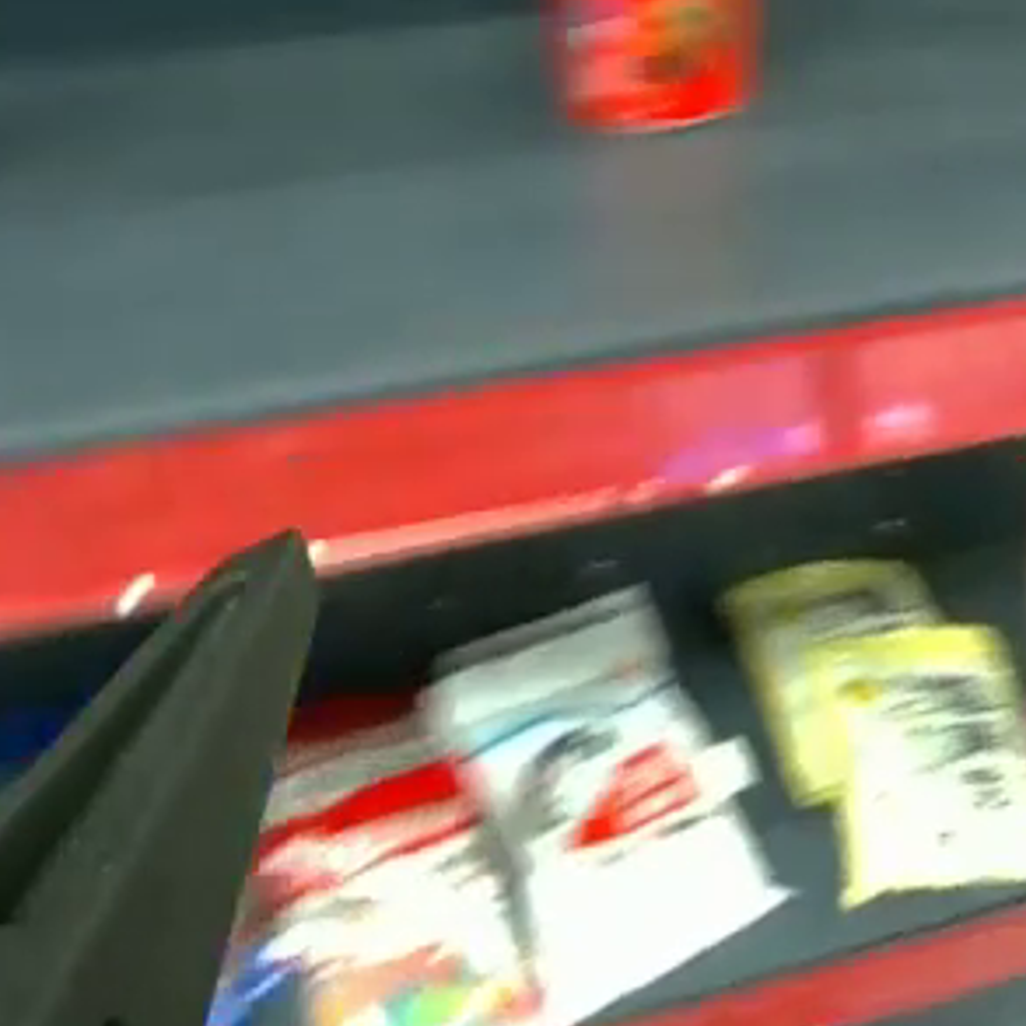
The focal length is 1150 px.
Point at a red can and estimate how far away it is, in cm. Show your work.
Position in the image: (653, 33)
Edges: (558, 56), (754, 56)
Size in pixels = 754 − 558 = 196 px
Real size ≈ 7.4 cm
Depth = focal length × real size ÷ size in pixels = 1150 × 7.4 ÷ 196 = 43.4 cm
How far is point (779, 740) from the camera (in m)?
0.742
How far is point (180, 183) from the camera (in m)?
0.409
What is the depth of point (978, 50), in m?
0.487
